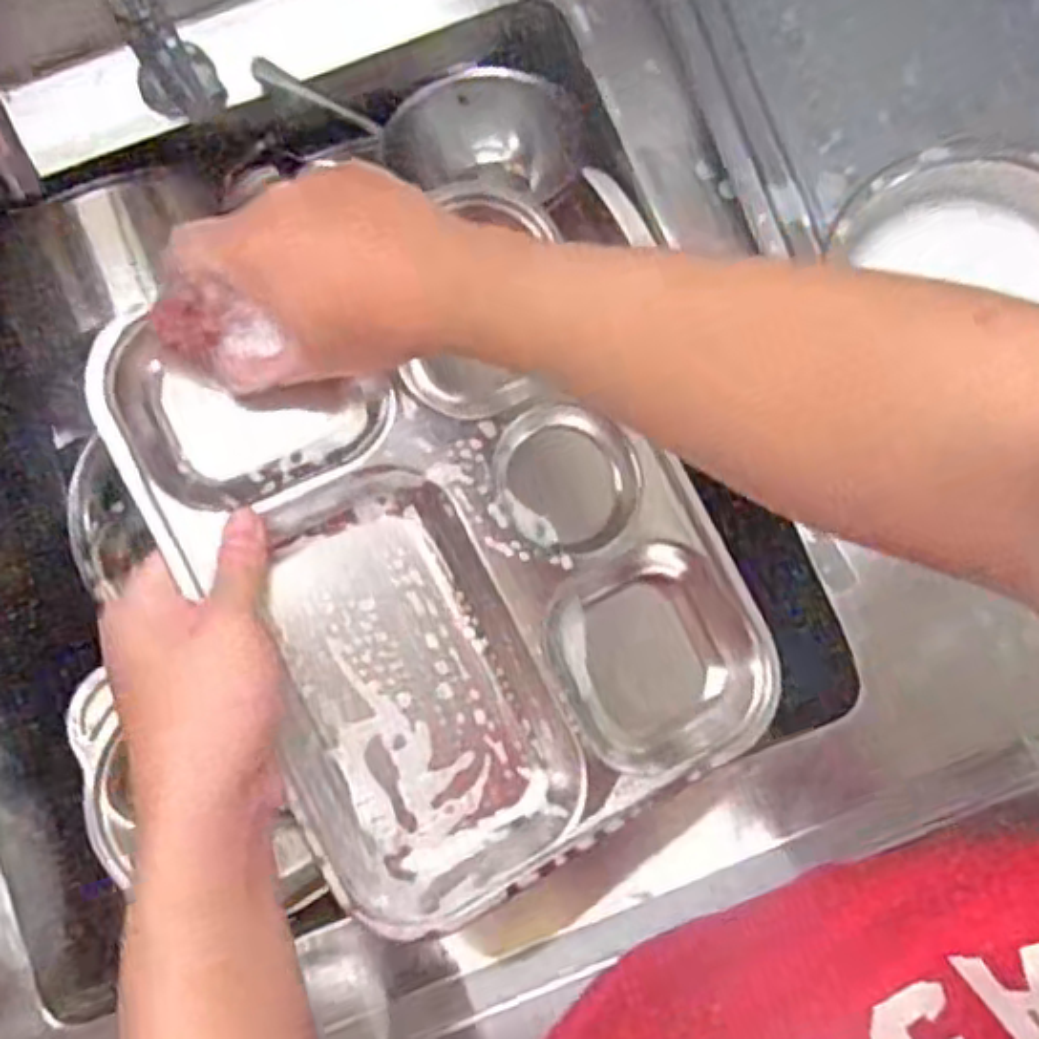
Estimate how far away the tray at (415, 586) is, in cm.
51.2
